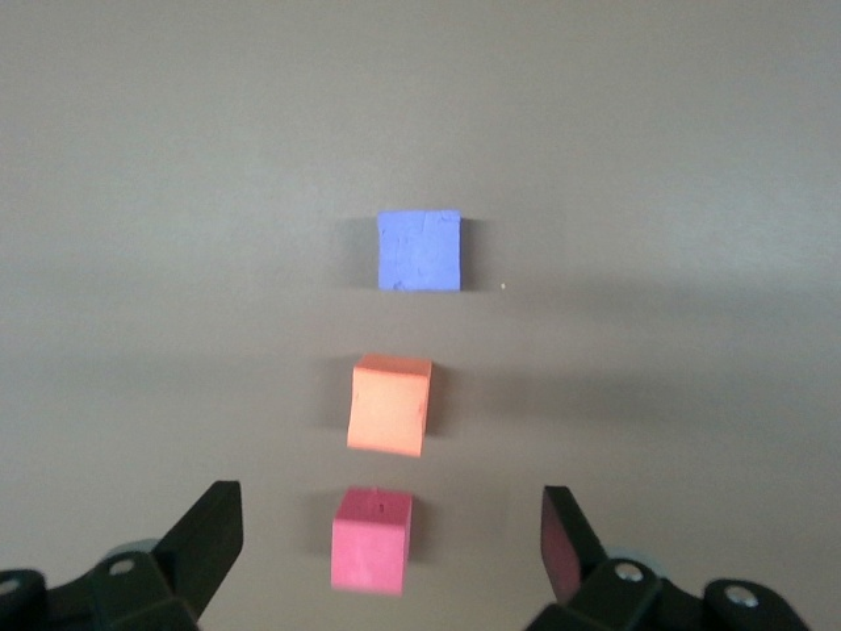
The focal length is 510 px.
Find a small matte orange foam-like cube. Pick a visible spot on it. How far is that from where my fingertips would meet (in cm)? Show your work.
Where the fingertips would meet: at (392, 513), depth: about 16.4 cm
Small matte orange foam-like cube: at (389, 401), depth: about 39.4 cm
Forward = object depth - fingertip depth = 39.4 - 16.4 = 23.0 cm
Right of the fingertips: about -1.7 cm
Down from the fingertips: about 0.0 cm
Total distance = sqrt(forward^2 + right^2 + down^2) = sqrt(23.0^2 + (-1.7)^2 + 0.0^2) = 23.1 cm
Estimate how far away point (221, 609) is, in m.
0.496
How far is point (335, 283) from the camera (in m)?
0.445
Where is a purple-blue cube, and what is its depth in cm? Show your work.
Position in the image: (418, 239)
Opposite edges: (419, 210), (419, 291)
Span in pixels = 291 - 210 = 81 px
Actual span: about 5.9 cm
Distance from the camera = focal length * actual span / span in pixels = 510 * 5.9 / 81 = 37.1 cm
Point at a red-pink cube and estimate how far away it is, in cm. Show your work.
Position in the image: (372, 522)
Opposite edges: (366, 590), (374, 488)
Span in pixels = sqrt((374 - 366)^2 + (590 - 488)^2) = 102 px
Actual span: about 8.4 cm
Distance from the camera = focal length * actual span / span in pixels = 510 * 8.4 / 102 = 42.0 cm
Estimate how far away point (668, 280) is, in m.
0.425
